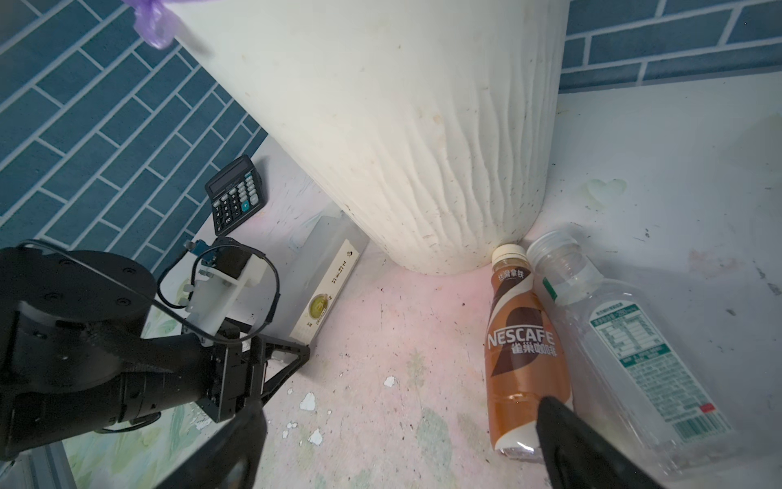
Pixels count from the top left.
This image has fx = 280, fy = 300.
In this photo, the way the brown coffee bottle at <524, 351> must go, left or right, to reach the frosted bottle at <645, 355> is right.
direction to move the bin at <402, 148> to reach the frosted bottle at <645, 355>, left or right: right
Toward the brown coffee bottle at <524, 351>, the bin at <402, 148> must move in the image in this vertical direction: down.
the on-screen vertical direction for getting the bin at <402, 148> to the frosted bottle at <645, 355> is down
